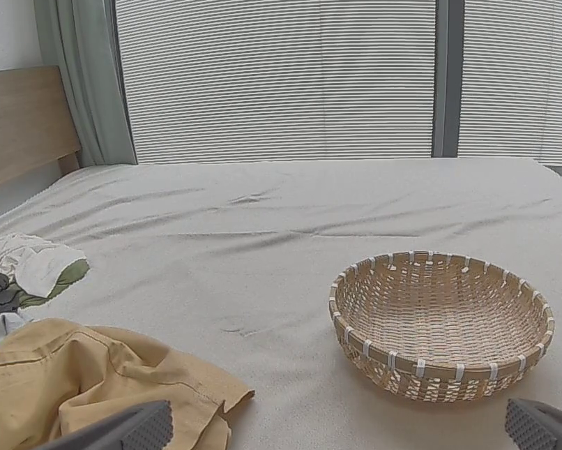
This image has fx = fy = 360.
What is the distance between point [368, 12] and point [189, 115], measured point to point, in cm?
86.4

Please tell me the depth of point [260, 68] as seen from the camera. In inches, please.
56.2

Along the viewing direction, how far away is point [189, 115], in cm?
154.4

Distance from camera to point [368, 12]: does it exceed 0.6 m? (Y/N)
Y.

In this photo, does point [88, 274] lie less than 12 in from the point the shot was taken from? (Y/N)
N.

